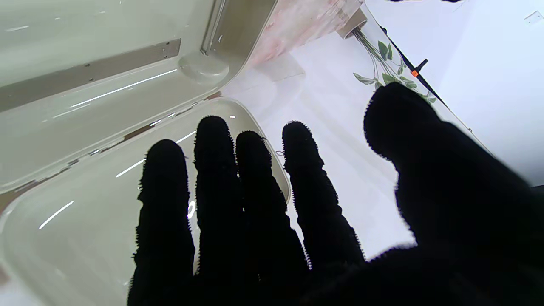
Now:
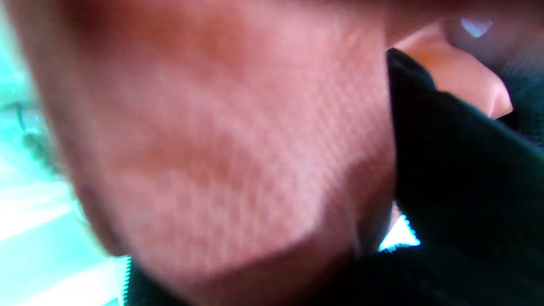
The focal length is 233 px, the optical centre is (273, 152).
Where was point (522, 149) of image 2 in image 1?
moved
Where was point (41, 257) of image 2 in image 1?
out of view
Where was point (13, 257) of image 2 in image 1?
out of view
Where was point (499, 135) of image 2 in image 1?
moved
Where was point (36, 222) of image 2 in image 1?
out of view
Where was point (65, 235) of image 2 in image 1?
out of view
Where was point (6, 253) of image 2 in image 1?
out of view
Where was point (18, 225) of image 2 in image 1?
out of view
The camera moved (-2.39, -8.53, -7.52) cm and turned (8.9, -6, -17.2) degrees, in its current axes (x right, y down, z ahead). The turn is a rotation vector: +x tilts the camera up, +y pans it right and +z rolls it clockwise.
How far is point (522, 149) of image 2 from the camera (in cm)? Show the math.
Same point in image 1: it moved, so can't triangulate
Depth ≈ 5.2 cm
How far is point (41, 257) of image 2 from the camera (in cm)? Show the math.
Same point in image 1: out of view, so can't triangulate
Depth ≈ 30.9 cm
